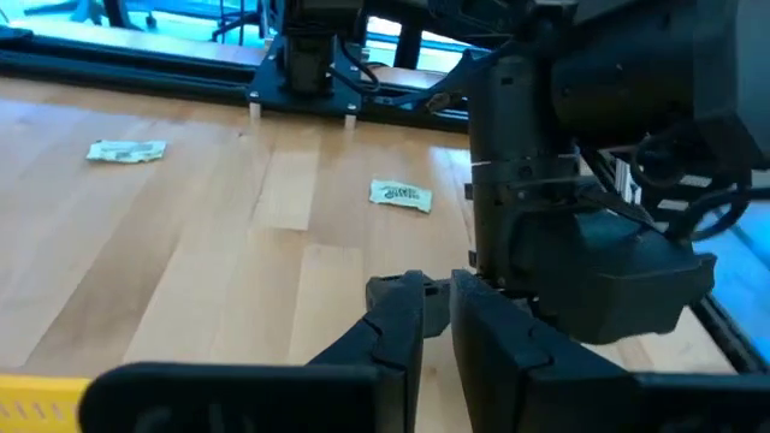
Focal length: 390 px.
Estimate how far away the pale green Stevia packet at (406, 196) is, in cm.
37.7
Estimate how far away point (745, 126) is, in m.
0.114
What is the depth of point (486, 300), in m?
0.085
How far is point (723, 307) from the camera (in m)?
0.334
